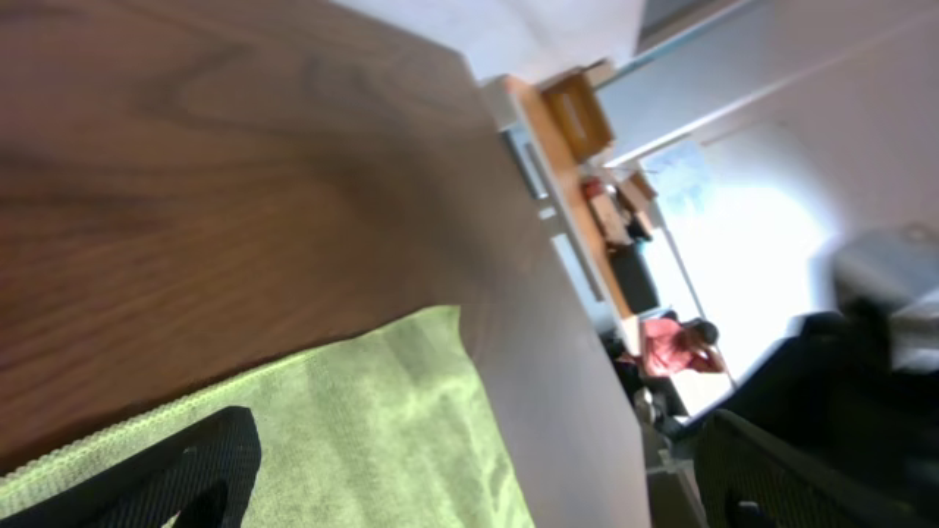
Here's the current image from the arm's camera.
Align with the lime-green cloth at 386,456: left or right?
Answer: left
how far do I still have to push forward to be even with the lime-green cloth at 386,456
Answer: 4.9 in
